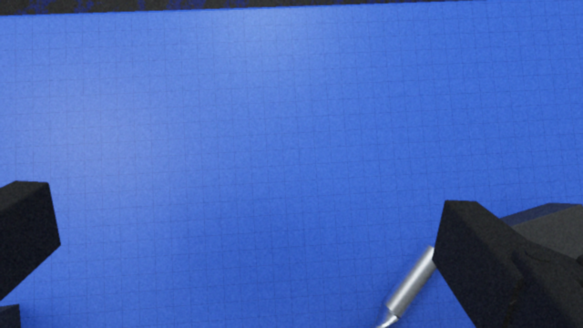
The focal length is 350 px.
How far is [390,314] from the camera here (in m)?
0.169

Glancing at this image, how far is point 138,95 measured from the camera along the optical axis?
180 mm

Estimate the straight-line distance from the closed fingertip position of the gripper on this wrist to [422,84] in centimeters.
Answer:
13.2

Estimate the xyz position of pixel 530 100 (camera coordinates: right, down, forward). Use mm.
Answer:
(128, -34, 190)

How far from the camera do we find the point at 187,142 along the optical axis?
0.179 metres

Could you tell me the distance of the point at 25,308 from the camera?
0.170 meters

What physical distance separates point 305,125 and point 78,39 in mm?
124

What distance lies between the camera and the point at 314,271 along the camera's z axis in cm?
17.8

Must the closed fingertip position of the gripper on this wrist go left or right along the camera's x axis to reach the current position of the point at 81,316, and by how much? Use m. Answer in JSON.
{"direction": "left", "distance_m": 0.089}

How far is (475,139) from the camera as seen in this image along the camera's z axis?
187 mm

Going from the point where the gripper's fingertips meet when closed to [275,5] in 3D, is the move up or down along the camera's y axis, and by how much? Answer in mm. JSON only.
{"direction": "up", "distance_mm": 447}

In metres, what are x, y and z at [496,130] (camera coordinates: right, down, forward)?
(0.109, -0.018, 0.188)

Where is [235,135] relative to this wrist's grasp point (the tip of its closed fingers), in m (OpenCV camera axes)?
(-0.017, -0.032, 0.079)

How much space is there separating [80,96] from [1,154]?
4.7 centimetres

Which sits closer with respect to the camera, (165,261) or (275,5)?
(165,261)

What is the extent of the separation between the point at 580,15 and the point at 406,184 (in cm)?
13.6

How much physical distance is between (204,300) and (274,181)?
0.068 meters

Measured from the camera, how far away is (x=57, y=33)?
180mm

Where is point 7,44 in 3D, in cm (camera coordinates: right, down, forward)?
(-14.3, -6.0, 17.9)

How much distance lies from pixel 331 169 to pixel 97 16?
0.471ft

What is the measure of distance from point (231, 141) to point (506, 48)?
156 millimetres

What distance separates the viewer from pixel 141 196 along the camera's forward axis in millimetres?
176

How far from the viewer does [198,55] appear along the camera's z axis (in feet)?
0.600
